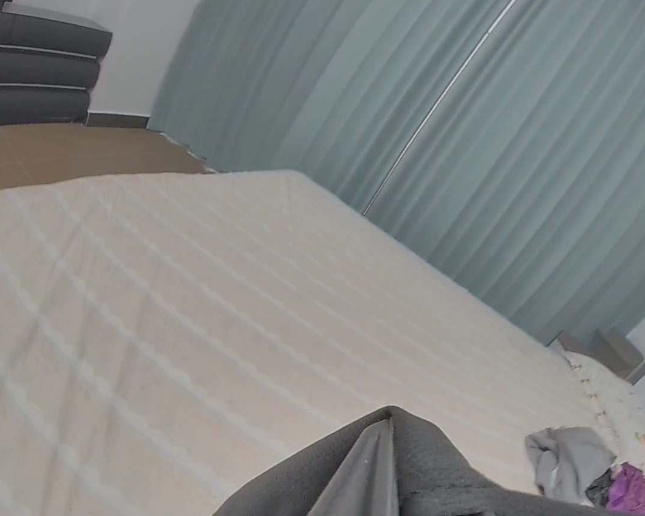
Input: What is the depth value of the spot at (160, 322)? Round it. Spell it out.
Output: forty-one centimetres
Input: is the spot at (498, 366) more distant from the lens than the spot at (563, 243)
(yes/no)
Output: no
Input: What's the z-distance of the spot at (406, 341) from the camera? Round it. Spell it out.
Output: sixty-six centimetres
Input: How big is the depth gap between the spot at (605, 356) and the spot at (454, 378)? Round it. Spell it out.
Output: fifty-seven centimetres
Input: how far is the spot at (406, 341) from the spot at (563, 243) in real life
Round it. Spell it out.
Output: one hundred nineteen centimetres
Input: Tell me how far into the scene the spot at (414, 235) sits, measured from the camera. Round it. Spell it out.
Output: one hundred fifty-two centimetres
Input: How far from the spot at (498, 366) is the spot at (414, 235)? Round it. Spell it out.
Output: eighty-eight centimetres
